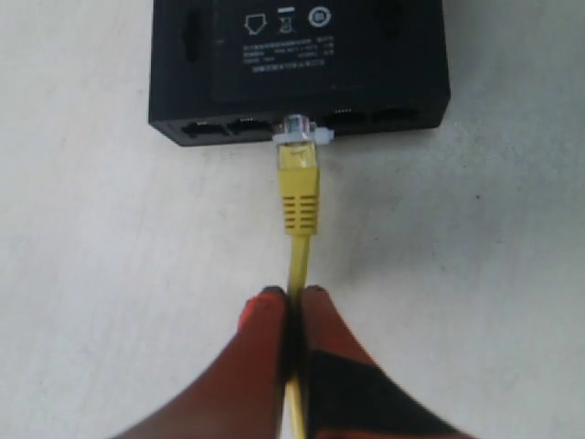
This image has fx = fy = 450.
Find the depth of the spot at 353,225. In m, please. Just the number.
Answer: 0.141
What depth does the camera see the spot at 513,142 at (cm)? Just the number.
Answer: 13.5
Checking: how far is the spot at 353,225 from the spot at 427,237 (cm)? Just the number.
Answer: 2.2
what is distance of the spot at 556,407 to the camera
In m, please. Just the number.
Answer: 0.126
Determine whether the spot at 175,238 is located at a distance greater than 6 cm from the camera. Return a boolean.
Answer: true
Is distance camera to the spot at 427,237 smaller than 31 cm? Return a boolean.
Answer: true
